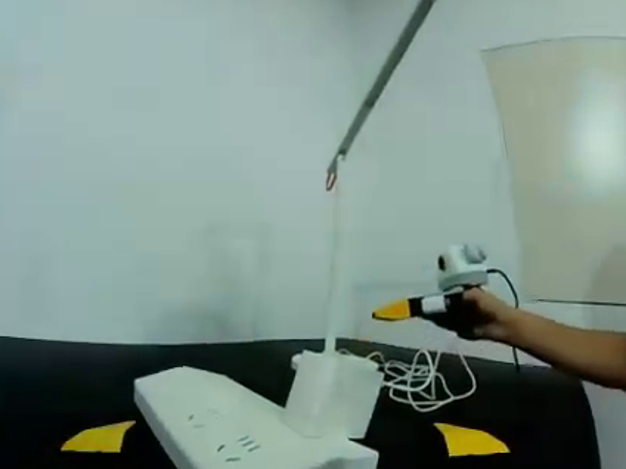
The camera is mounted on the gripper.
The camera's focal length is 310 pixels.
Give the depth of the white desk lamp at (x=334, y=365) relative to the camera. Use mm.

177

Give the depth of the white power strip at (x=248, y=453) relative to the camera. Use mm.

135

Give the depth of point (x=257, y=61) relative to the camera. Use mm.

804

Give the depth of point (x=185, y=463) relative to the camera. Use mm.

130

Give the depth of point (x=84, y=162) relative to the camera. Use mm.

475

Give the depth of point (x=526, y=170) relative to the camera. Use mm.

650

